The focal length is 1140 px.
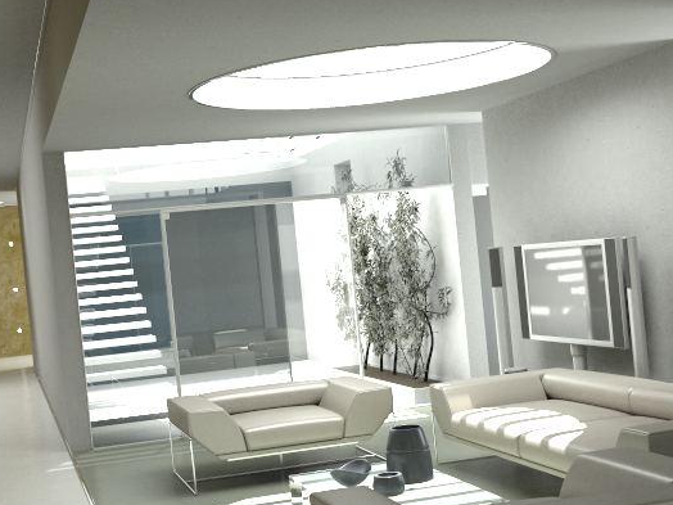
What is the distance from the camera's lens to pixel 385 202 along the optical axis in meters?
13.1

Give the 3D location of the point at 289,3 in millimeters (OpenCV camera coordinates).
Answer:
(-216, -1136, 5213)

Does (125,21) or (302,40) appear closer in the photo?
(125,21)

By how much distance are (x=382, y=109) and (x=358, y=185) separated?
1.52 m

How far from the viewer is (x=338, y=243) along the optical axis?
10.8 metres

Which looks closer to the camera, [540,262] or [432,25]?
[432,25]

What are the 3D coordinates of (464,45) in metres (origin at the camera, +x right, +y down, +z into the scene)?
(0.93, -1.52, 8.46)

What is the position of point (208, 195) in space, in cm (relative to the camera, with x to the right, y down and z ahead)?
(-119, -52, 1053)

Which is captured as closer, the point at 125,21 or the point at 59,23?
the point at 125,21

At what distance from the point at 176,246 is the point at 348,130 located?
1.99 m

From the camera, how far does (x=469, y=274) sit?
11.3 m

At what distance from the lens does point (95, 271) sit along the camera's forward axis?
10.2 metres

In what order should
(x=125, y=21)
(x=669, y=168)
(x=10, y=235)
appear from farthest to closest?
(x=10, y=235)
(x=669, y=168)
(x=125, y=21)

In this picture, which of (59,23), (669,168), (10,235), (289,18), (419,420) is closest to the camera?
(289,18)

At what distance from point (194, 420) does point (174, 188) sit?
331 cm

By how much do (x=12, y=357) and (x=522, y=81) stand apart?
58.6 feet

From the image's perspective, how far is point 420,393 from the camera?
441 inches

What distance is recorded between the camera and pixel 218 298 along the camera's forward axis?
10490mm

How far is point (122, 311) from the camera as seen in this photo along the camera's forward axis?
10272 millimetres

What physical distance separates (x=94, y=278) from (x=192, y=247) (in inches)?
36.7

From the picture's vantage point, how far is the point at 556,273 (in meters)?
8.86

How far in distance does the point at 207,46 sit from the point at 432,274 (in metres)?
6.30

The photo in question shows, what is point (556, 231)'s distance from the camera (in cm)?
928
